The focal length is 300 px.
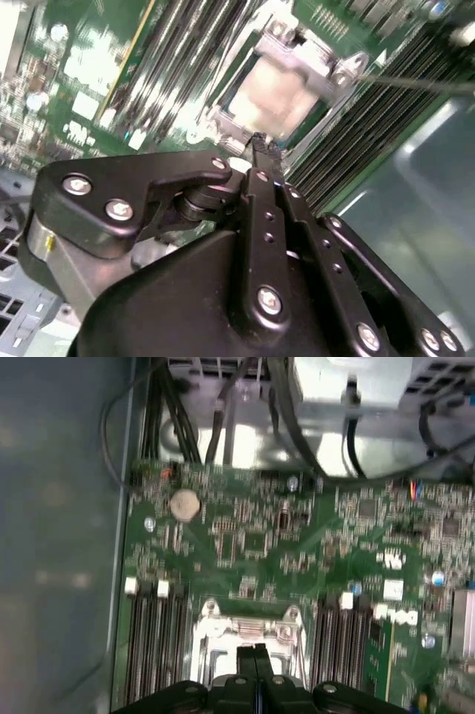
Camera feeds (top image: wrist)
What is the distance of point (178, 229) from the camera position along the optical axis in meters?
0.106

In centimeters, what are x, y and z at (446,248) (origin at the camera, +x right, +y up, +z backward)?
(10.2, -3.5, -14.3)

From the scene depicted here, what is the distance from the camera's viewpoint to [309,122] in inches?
7.30

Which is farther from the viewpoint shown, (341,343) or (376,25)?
(376,25)

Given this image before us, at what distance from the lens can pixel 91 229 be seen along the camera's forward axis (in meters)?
0.064

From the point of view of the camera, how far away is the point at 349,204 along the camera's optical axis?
0.215 m

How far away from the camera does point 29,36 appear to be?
0.531ft

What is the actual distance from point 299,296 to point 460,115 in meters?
0.167

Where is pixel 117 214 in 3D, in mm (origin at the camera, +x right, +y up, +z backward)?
(-28, -9, -68)

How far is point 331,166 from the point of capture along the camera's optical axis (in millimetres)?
204

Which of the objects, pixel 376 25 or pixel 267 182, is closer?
pixel 267 182

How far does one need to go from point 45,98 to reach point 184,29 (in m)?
0.097

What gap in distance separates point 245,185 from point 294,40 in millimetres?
96

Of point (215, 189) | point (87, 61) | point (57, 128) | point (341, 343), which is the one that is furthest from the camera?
point (57, 128)

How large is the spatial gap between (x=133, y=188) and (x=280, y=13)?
5.06 inches

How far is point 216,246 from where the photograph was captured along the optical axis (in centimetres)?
8.0

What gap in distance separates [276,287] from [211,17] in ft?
0.471

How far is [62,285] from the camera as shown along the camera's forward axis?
69mm

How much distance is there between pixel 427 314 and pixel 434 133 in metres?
0.137

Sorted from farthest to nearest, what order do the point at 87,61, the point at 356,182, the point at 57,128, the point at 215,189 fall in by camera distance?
the point at 356,182 > the point at 57,128 > the point at 87,61 > the point at 215,189

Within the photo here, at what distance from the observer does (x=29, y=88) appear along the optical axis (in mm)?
176

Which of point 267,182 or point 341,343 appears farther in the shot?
point 267,182

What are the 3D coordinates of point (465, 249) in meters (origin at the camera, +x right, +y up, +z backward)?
(0.106, -0.034, -0.135)
